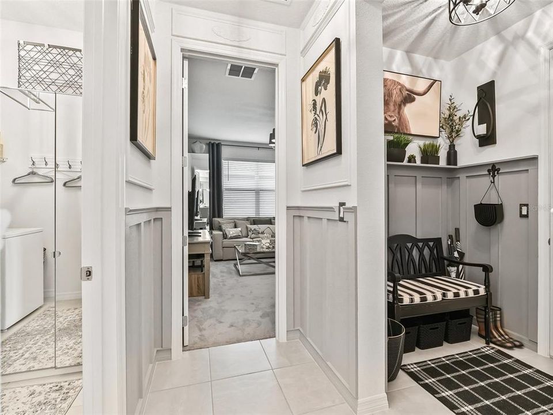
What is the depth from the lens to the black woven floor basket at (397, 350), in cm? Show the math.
Edge pixels: (393, 319), (392, 381)
Physical size parallel to the image plane ≈ 38.4 cm
Apparent size = √((393 − 392)² + (381 − 319)²) = 62 px
Focal length ≈ 270 px
Depth = focal length × physical size / apparent size = 270 × 38.4 / 62 = 167.2 cm
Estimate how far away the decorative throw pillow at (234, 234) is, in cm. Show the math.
Edge pixels: (224, 234), (242, 233)
Physical size parallel to the image plane ≈ 38.4 cm
Apparent size = √((242 − 224)² + (234 − 233)²) = 18 px
Depth = focal length × physical size / apparent size = 270 × 38.4 / 18 = 576.0 cm
